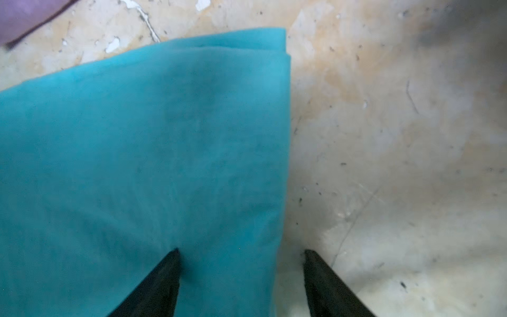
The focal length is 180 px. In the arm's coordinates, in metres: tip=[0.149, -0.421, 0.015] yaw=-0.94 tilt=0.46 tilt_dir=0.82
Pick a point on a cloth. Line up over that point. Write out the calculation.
Cloth: pixel (145, 140)
Spot straight below the gripper: (247, 258)
Offset right in the picture ~ -0.056 m
Offset up in the picture ~ 0.061 m
Picture right, in the arm's axes = (cos(yaw), sin(yaw)) = (cos(-0.94), sin(-0.94)) = (0.590, -0.808)
Picture up, in the arm's axes = (-sin(yaw), cos(yaw)) = (0.808, 0.590)
Move = offset right * picture right + offset up * picture up = -0.056 * (0.590, -0.808) + 0.061 * (0.808, 0.590) = (0.016, 0.081) m
New position = tip + move = (0.149, -0.421) + (0.016, 0.081) = (0.165, -0.340) m
Distance to move = sqrt(0.016**2 + 0.081**2) = 0.083 m
Already lined up (within 0.02 m)? 0.083 >= 0.02, so no
